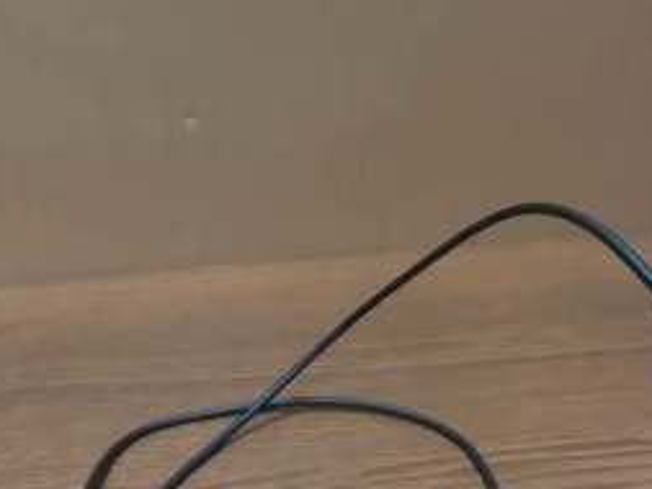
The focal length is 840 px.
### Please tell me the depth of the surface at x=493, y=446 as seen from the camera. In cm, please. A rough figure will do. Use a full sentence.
In this image, the depth of the surface at x=493, y=446 is roughly 42 centimeters.

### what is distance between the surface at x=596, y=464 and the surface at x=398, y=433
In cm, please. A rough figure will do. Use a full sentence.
distance from the surface at x=596, y=464 to the surface at x=398, y=433 is roughly 9 centimeters

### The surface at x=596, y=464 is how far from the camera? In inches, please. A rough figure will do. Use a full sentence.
Looking through the camera, the surface at x=596, y=464 is about 16 inches away.

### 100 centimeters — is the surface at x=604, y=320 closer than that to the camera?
yes

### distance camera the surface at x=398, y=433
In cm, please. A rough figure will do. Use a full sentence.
In this image, the depth of the surface at x=398, y=433 is roughly 43 centimeters.

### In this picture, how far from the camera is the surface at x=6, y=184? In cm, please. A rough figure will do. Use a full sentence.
The range from the camera to the surface at x=6, y=184 is 59 centimeters.

